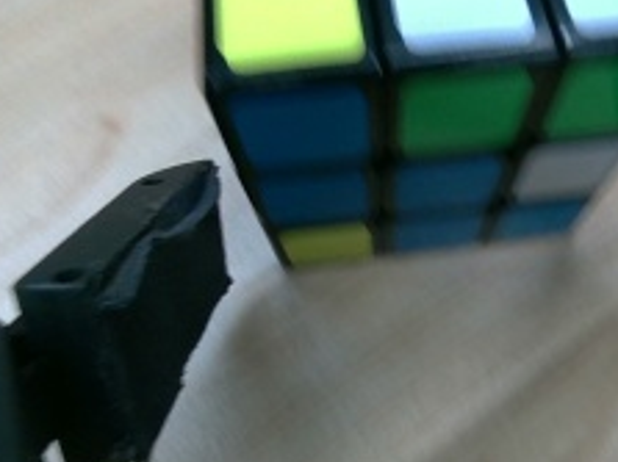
Comparing pixel <164, 120> with pixel <483, 308>, the nearer to the camera is pixel <483, 308>.
Pixel <572, 319> lies at a distance from the puzzle cube at <450, 56> of about 6.2 cm.
The puzzle cube at <450, 56> appears at a camera distance of 6.2 cm.
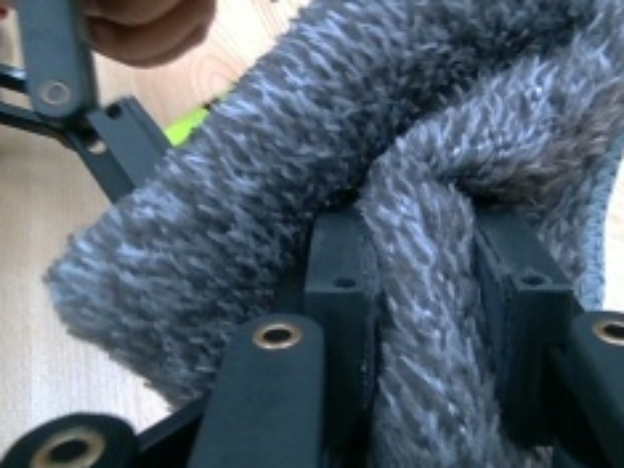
Comparing the grey fuzzy cloth at <439, 107> with pixel <290, 384>, the nearer to the camera is pixel <290, 384>.
The grey fuzzy cloth at <439, 107> lies at a distance from pixel <468, 67> of about 0.7 cm.
Pixel <574, 232> appears at a camera distance of 9.3 cm.
